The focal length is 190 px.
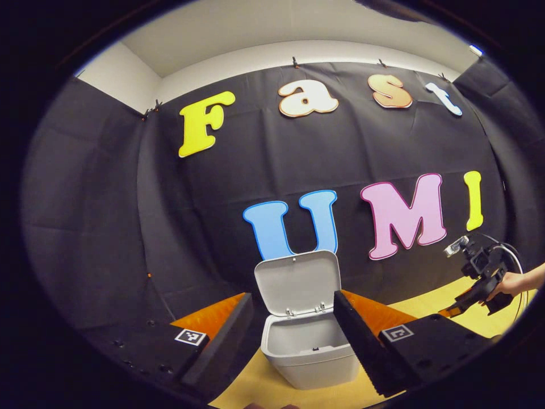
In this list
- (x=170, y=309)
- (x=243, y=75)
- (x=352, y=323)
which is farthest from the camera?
(x=243, y=75)

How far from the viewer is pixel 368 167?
0.564 metres

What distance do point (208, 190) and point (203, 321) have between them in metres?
0.670

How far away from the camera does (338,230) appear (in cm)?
59.3

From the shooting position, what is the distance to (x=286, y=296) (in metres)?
0.404

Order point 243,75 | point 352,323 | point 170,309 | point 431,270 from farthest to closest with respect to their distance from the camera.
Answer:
point 243,75
point 170,309
point 431,270
point 352,323

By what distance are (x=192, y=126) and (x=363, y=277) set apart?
1.053m

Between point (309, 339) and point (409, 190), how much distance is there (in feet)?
2.208

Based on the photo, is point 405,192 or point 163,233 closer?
point 405,192

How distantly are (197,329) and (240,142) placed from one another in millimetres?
705

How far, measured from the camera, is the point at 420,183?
1.668 feet

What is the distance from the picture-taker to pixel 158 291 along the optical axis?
2.000 ft

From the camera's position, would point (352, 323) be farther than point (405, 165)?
No

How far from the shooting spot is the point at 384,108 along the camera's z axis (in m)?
0.539

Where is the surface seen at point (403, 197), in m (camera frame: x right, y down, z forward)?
(0.466, -0.033, 0.529)

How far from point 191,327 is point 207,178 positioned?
69.7 centimetres

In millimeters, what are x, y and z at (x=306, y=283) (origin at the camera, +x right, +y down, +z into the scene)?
(80, 217, 398)

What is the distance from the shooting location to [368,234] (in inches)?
22.37

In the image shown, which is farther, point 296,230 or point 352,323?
point 296,230

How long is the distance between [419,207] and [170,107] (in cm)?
135.5

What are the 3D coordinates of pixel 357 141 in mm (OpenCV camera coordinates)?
(302, -264, 573)

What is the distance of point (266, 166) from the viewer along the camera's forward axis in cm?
64.8

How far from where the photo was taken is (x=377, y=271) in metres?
0.570
